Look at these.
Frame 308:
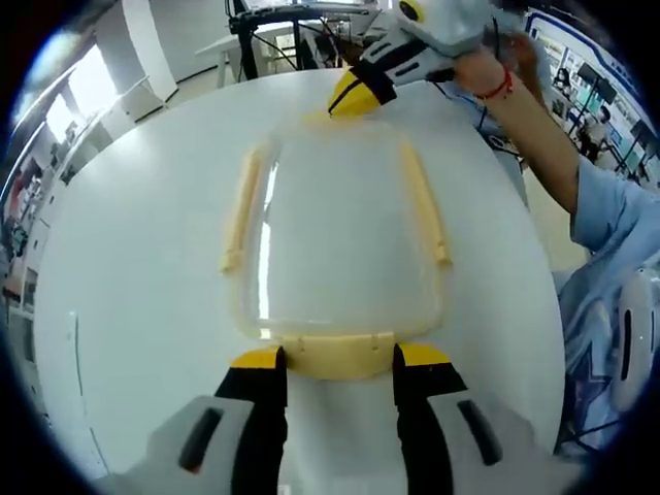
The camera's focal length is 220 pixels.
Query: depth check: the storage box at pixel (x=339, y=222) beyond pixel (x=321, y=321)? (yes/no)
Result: yes
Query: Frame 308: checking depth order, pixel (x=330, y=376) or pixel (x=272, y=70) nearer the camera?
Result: pixel (x=330, y=376)
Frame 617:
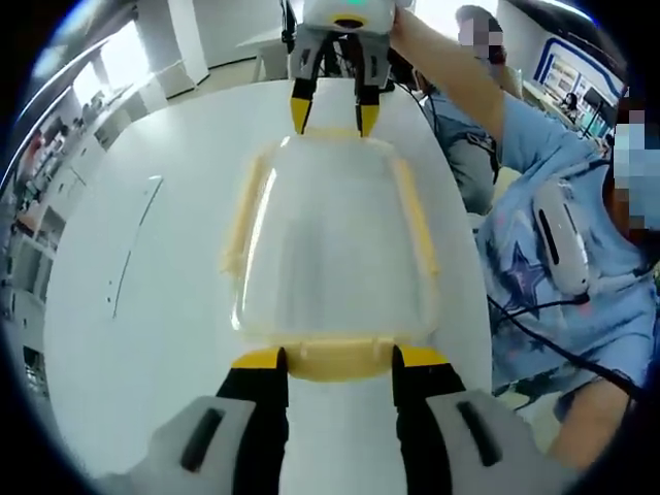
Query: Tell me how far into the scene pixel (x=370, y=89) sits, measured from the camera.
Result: 17.7 centimetres
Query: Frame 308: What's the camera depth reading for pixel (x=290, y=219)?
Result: 15.7 centimetres
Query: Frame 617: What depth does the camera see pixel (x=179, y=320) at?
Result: 21.2 centimetres
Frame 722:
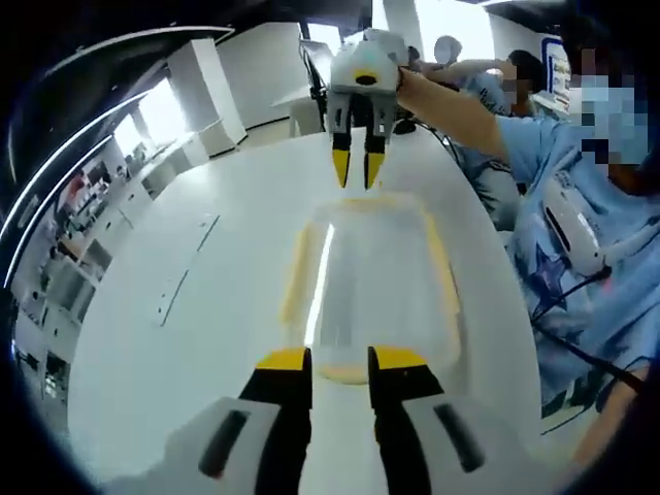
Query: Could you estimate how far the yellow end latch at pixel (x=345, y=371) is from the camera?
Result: 20.3 centimetres
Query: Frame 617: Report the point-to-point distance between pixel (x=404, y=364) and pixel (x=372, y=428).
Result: 16.2 centimetres
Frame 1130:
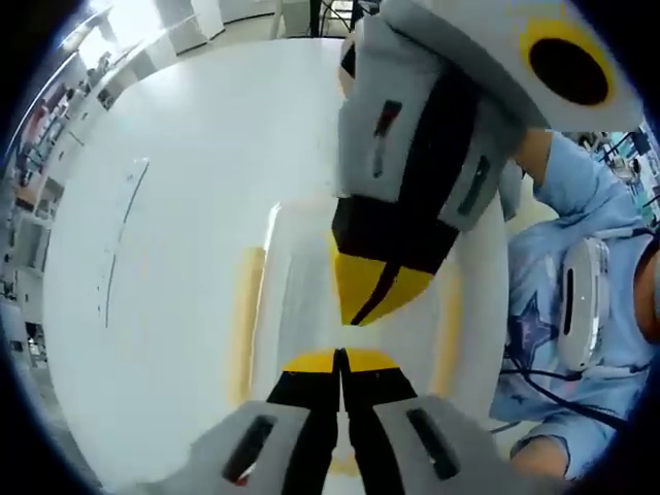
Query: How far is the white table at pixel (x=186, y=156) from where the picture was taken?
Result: 24.8 centimetres
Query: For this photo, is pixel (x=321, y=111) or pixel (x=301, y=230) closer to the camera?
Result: pixel (x=301, y=230)
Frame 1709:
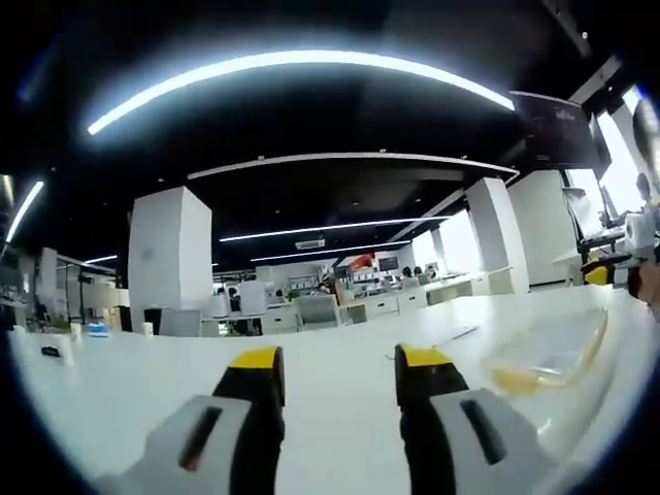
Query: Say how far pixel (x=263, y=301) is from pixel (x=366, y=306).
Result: 118.2 centimetres
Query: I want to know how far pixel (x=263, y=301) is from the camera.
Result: 237.3 centimetres
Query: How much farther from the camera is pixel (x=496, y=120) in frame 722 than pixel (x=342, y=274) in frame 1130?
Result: 18.2 centimetres
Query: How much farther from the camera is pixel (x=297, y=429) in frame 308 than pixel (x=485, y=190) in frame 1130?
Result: 2.0 centimetres
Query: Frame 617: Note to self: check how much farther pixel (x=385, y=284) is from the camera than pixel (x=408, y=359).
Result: 10.7 centimetres
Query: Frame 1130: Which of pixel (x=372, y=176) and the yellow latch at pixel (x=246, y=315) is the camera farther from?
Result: the yellow latch at pixel (x=246, y=315)
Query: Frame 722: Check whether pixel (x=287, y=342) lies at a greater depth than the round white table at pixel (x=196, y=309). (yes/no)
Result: no
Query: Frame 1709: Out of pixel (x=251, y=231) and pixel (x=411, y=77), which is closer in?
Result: pixel (x=411, y=77)
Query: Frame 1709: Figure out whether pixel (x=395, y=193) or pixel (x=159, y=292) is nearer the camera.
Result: pixel (x=159, y=292)
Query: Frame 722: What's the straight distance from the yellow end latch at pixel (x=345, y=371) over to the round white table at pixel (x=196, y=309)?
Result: 25.7 centimetres
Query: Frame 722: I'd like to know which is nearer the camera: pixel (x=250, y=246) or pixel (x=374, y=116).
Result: pixel (x=374, y=116)
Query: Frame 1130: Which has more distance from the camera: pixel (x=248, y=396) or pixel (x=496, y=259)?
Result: pixel (x=496, y=259)
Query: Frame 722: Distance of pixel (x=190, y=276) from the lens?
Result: 34.7 centimetres
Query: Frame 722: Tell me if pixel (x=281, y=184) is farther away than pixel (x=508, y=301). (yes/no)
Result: yes
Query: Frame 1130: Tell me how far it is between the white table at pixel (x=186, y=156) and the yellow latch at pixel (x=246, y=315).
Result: 24.9 centimetres
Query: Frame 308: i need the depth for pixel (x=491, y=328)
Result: 11.6 centimetres
